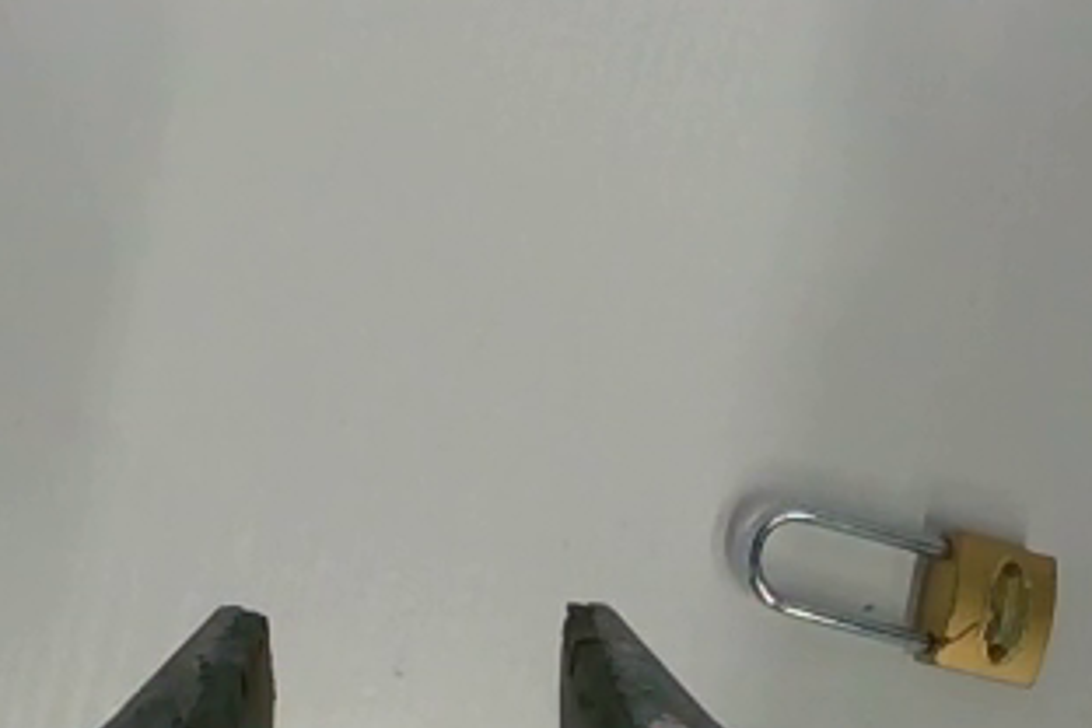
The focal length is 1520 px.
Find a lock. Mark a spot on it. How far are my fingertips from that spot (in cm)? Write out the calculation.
Where the fingertips would meet: pixel (413, 639), depth ~ 14.9 cm
Lock: pixel (981, 621), depth ~ 32.8 cm
Forward = object depth - fingertip depth = 32.8 - 14.9 = 17.9 cm
Right of the fingertips ~ 12.1 cm
Down from the fingertips ~ 1.9 cm
Total distance = sqrt(forward**2 + right**2 + down**2) = sqrt(17.9**2 + 12.1**2 + 1.9**2) = 21.7 cm
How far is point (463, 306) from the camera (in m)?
0.313
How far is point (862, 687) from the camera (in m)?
0.333
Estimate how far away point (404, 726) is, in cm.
30.6
